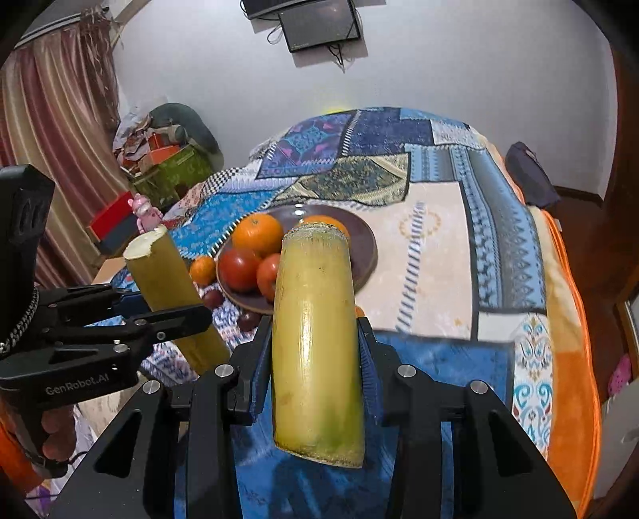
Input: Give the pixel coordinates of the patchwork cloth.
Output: (x=439, y=223)
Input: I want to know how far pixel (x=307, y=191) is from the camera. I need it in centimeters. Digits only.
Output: 43.8
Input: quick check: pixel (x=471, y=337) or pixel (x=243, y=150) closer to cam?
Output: pixel (x=471, y=337)
